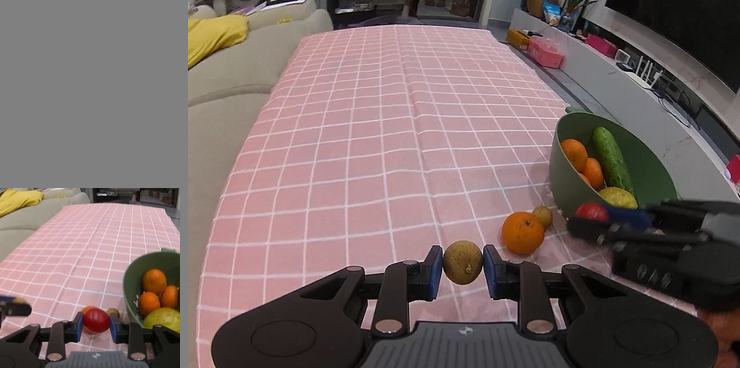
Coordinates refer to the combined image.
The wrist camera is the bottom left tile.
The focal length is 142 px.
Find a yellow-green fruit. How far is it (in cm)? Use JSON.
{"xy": [165, 320], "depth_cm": 16.5}
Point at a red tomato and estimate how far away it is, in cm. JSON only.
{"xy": [96, 320], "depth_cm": 13.0}
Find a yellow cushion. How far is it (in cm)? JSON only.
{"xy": [17, 201], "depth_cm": 92.7}
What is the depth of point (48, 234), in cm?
52.3
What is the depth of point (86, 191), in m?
2.31
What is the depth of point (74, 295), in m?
0.29
